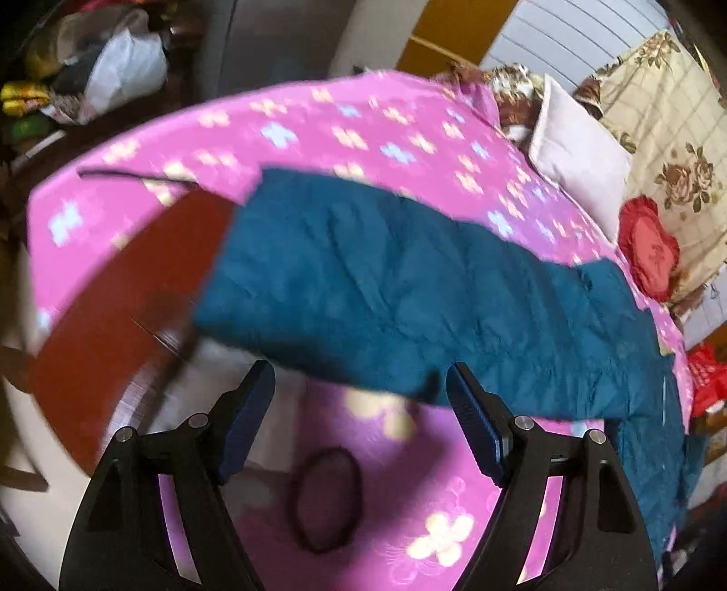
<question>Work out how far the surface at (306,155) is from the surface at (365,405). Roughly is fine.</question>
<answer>21 centimetres</answer>
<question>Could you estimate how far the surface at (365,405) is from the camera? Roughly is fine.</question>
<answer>13 centimetres</answer>
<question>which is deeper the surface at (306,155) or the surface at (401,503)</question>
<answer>the surface at (306,155)</answer>
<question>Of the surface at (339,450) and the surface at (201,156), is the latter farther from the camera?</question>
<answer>yes</answer>
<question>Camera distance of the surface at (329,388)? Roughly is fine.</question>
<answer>13 centimetres</answer>
